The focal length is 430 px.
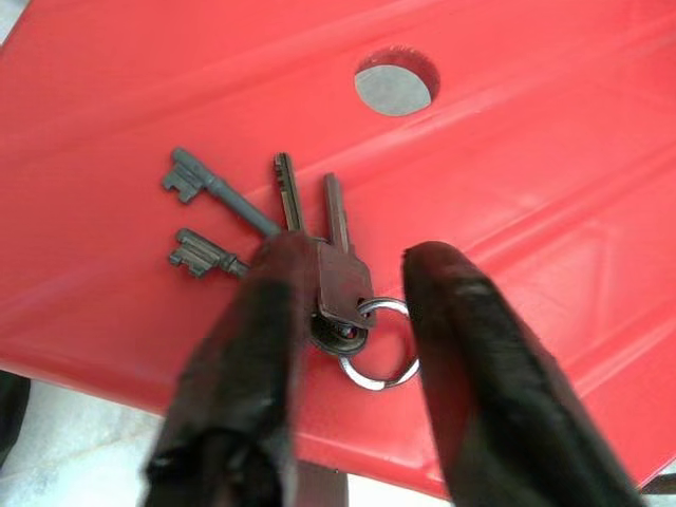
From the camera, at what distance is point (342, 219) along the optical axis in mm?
128

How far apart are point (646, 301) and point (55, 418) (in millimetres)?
598

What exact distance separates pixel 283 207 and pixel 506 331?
8.2 cm

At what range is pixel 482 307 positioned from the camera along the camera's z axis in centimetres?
6.7

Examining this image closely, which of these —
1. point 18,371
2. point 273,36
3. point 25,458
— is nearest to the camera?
point 18,371

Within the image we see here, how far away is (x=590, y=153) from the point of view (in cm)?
15.4

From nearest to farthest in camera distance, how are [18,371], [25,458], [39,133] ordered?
[18,371] < [39,133] < [25,458]

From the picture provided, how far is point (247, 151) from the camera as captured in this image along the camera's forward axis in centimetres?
13.7

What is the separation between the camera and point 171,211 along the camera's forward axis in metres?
0.13

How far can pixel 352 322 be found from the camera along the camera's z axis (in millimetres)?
103

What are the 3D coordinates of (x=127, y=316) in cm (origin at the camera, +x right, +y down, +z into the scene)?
(-5.5, 1.8, 11.4)

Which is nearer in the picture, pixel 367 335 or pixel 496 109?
pixel 367 335

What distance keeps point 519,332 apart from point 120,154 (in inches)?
4.81

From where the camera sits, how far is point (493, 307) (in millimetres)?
67

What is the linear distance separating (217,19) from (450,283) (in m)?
0.13

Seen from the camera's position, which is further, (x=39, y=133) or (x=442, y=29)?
(x=442, y=29)

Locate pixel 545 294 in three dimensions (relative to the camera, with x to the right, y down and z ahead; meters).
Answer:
(0.068, 0.015, 0.133)

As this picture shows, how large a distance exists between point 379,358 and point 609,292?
3.22 inches

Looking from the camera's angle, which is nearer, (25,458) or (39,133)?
(39,133)

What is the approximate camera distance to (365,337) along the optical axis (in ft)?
0.36

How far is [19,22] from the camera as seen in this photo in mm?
139

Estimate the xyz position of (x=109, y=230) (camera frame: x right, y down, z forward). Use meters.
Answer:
(-0.064, -0.005, 0.121)

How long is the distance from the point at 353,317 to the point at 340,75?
0.09 m
